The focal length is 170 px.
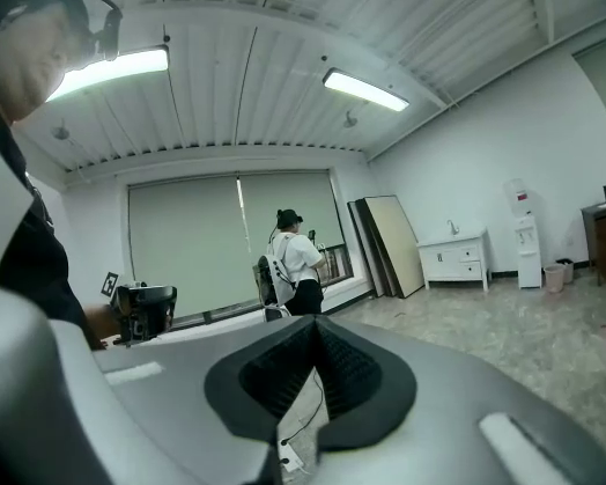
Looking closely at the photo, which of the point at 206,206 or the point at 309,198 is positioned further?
the point at 309,198

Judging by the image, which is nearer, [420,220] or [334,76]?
[334,76]

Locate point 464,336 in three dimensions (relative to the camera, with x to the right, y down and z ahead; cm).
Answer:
(147.2, 91.4, 115.5)

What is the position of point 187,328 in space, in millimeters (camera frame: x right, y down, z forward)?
(-1741, 1297, 2308)

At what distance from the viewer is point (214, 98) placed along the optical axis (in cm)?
149.1

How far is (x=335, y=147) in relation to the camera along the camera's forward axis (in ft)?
10.291

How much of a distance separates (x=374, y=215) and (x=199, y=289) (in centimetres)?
300.0

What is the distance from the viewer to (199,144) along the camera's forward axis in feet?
7.141

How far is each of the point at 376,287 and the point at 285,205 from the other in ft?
7.122

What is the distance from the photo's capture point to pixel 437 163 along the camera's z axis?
2.279 metres

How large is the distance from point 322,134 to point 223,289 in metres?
2.935

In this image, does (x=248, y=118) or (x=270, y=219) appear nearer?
(x=248, y=118)

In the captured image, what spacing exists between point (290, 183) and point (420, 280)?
9.550 ft

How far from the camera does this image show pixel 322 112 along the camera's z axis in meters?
2.090

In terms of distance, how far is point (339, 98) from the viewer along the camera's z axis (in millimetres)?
1843

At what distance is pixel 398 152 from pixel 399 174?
44.6 centimetres

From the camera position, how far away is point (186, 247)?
2369 millimetres

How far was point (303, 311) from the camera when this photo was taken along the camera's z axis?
5.100 feet

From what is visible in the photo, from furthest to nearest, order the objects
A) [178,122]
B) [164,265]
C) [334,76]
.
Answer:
[164,265]
[178,122]
[334,76]

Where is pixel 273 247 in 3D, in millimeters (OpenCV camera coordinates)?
(-283, 45, 1680)

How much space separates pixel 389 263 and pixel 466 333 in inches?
63.42

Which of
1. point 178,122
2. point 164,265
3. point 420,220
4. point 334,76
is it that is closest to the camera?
point 334,76

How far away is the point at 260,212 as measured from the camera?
2819 millimetres
